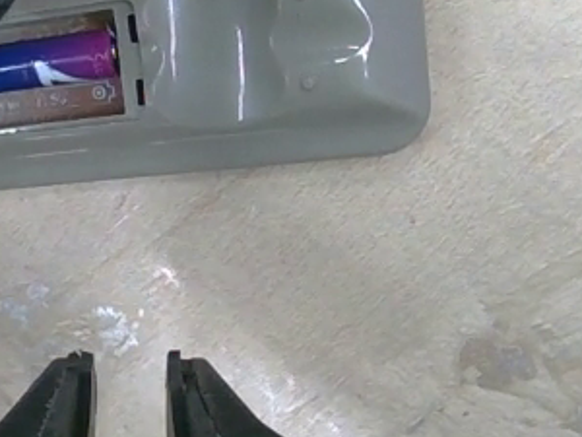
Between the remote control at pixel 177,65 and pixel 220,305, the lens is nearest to the remote control at pixel 177,65.
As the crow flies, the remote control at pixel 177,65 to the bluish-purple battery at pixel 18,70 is 3.4 centimeters.
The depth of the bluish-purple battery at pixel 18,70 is 16.8 centimeters.
